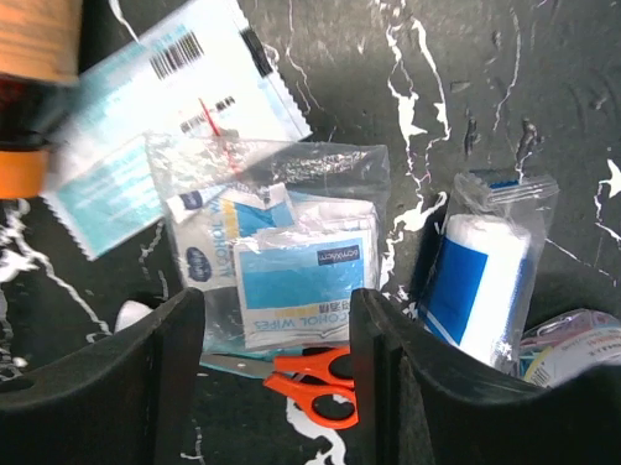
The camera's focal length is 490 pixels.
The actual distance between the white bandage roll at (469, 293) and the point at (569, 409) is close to 5.3 inches.
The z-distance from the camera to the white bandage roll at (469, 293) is 6.7 inches.
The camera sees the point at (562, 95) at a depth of 7.0 inches.
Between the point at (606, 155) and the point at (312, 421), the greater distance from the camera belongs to the point at (312, 421).
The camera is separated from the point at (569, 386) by 1.6 inches.
